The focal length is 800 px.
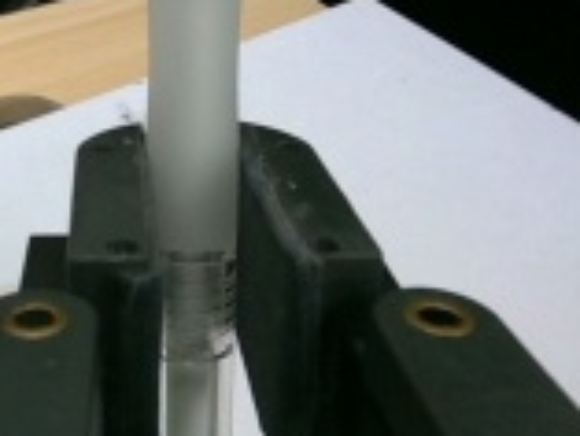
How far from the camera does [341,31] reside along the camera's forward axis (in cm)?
46.4

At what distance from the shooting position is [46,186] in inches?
11.73

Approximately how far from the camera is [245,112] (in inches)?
14.86

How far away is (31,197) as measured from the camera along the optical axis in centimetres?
29.1

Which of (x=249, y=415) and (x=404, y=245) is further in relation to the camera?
(x=404, y=245)

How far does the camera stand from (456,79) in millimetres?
462

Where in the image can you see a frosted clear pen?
[193, 46]

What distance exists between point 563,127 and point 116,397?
0.421m

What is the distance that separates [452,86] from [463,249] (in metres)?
0.131

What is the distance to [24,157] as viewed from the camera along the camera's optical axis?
30.6 cm

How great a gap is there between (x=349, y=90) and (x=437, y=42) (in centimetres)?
9.7

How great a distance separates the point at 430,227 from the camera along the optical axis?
0.361 m

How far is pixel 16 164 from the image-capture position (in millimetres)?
301

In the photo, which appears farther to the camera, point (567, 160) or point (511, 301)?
point (567, 160)

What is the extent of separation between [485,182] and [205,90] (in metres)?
0.331

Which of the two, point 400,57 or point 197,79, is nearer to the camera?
point 197,79

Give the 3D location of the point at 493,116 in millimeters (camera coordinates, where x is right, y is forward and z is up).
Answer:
(103, 445, 54)

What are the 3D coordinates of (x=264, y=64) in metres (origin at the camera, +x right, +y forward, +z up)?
(-0.014, 0.412, 0.079)
